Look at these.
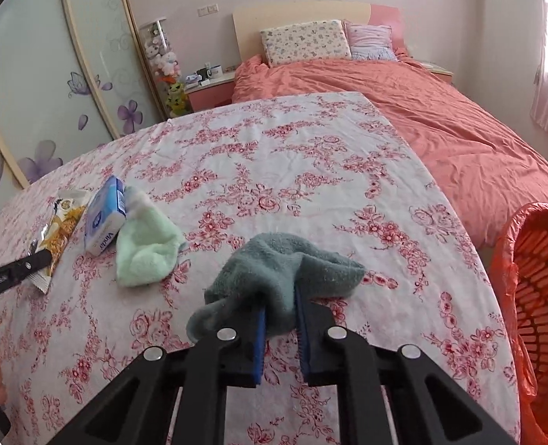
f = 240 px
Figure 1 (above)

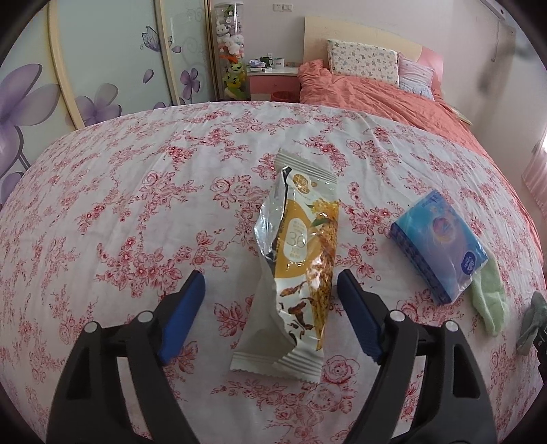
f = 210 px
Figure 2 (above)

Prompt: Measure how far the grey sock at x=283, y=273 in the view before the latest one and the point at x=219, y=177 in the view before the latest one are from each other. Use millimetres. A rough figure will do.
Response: 144 mm

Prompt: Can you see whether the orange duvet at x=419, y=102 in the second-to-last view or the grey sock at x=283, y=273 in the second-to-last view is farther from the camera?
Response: the orange duvet

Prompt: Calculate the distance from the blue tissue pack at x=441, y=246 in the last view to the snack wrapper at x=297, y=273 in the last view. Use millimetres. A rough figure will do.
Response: 100 mm

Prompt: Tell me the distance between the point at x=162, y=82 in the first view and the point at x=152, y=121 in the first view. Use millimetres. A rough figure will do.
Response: 370 mm

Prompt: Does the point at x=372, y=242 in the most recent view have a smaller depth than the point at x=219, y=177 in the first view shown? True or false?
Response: true

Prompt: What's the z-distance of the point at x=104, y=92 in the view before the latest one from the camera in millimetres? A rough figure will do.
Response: 1148 mm

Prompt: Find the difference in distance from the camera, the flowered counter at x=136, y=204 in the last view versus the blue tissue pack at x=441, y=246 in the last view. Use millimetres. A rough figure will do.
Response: 52 mm

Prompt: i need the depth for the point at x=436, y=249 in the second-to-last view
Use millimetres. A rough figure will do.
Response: 134 mm

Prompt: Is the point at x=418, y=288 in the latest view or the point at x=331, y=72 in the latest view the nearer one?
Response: the point at x=418, y=288 in the latest view

